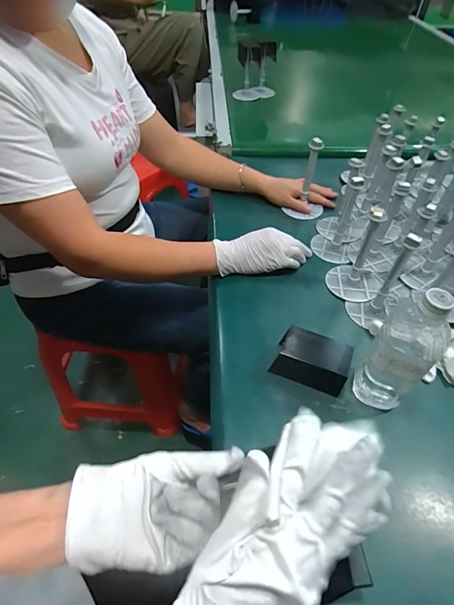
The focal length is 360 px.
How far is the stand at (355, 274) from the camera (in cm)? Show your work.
Edge pixels: (385, 213), (331, 292)
Actual span ≈ 16.2 cm
Span in pixels = √((385 − 331)² + (292 − 213)²) = 96 px
Distance from the camera = focal length × actual span ÷ span in pixels = 360 × 16.2 ÷ 96 = 60.8 cm
